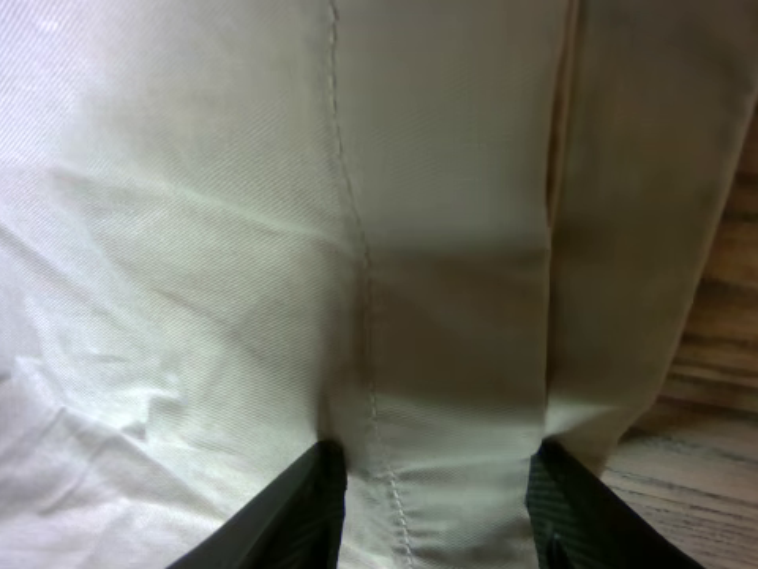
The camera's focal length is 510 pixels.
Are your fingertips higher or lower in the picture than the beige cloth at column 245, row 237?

Lower.

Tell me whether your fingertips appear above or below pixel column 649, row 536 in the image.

Above.

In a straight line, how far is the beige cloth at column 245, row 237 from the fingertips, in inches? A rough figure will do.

~2 inches.

